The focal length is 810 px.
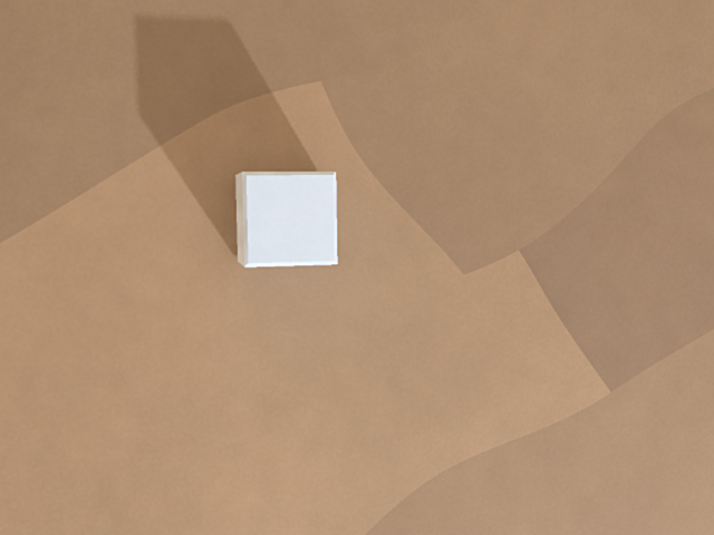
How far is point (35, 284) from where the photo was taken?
15.1 cm

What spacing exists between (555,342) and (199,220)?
0.080m

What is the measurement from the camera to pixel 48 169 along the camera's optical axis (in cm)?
15.0

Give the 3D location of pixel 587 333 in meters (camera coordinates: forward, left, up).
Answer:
(0.176, -0.051, -0.015)

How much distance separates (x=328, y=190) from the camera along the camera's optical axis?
144 mm

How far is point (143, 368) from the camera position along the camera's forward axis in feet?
0.512

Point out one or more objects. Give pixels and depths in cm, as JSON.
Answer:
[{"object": "cube", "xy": [286, 219], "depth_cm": 14.3}]

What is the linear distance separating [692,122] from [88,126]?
0.419ft

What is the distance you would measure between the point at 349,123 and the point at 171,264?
0.148 feet

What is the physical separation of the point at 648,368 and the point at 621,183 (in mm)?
42

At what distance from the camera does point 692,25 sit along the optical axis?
176mm

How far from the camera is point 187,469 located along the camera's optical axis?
0.159 metres

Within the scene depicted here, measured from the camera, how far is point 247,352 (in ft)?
0.526

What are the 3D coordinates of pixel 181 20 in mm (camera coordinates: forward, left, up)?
(153, 33, 47)

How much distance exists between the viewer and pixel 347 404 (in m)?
0.166
